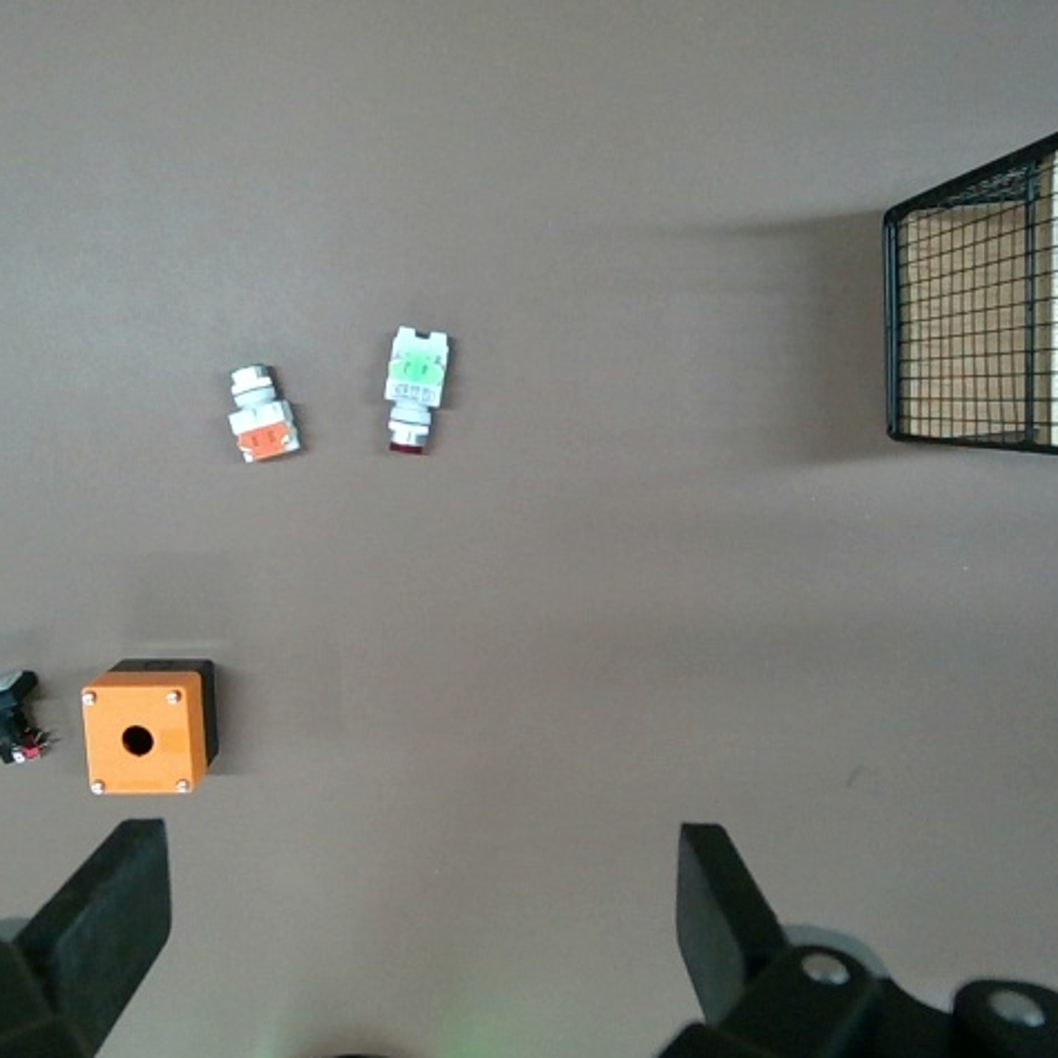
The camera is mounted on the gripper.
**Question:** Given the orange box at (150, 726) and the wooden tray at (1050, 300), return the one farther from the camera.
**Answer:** Of the orange box at (150, 726) and the wooden tray at (1050, 300), the one with the larger depth is the orange box.

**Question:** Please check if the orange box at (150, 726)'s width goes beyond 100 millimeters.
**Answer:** No.

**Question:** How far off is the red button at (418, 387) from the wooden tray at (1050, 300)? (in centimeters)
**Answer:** The segment joining the wooden tray at (1050, 300) and the red button at (418, 387) has a length of 36.2 centimeters.

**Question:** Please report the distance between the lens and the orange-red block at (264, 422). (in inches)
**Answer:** Relative to the camera, the orange-red block at (264, 422) sits at a depth of 23.0 inches.

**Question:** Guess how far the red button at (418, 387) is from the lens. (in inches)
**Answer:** Measured from the camera, the red button at (418, 387) is 22.8 inches away.

